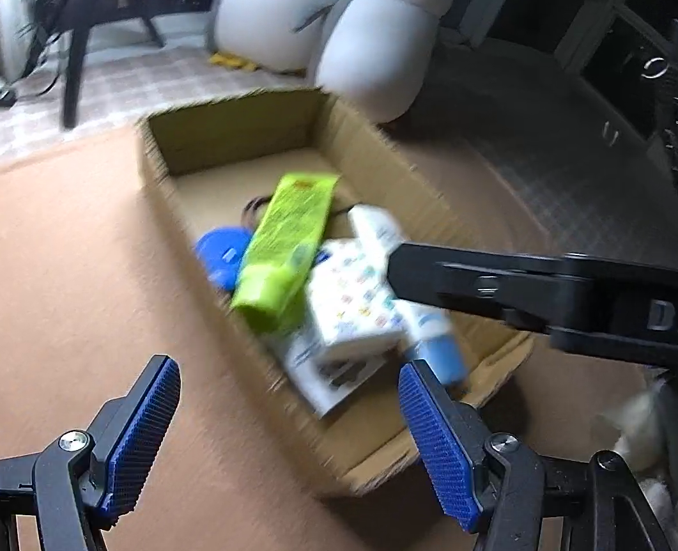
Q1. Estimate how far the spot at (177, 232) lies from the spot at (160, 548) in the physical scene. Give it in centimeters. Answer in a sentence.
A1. The direct distance between the spot at (160, 548) and the spot at (177, 232) works out to 17.4 centimeters.

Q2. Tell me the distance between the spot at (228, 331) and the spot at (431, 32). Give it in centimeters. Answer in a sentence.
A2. The vector from the spot at (228, 331) to the spot at (431, 32) has a length of 32.5 centimeters.

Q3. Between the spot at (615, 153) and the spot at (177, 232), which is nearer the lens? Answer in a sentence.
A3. Measured from the camera, the closer of the spot at (177, 232) and the spot at (615, 153) is the spot at (177, 232).

